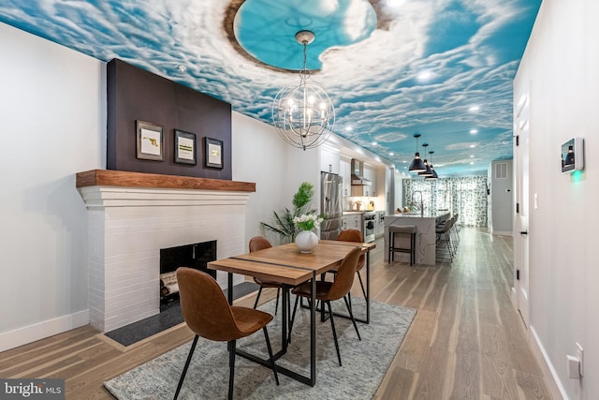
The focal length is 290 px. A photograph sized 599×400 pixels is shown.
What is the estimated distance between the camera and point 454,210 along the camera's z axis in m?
13.0

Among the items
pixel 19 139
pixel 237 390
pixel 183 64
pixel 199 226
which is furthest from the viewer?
pixel 199 226

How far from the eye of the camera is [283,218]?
213 inches

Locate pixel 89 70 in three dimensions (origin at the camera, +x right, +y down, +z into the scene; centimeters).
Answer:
(-209, -128, 284)

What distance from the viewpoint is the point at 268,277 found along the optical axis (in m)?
1.90

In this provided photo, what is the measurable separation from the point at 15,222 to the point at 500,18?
431 centimetres

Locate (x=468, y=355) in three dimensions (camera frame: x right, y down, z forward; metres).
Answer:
(1.35, 1.24, 2.28)

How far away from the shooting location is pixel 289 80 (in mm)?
3420

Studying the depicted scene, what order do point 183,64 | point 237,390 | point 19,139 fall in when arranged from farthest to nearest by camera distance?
point 183,64 → point 19,139 → point 237,390

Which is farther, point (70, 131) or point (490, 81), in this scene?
point (490, 81)

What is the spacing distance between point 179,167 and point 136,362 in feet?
6.89

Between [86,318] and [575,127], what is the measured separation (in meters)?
4.10

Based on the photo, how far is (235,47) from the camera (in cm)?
269

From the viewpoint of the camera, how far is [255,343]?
2.49m

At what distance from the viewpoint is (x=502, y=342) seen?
97.7 inches

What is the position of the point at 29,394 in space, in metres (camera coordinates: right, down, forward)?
(-1.76, 1.27, 1.86)

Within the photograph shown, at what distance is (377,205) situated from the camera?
9.49 metres

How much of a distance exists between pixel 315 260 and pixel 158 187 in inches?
74.4

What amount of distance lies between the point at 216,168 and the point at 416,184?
11837 mm

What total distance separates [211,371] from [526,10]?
3.57 m

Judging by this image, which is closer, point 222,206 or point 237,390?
point 237,390

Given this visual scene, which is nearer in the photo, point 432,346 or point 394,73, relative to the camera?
point 432,346

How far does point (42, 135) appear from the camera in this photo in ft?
8.36
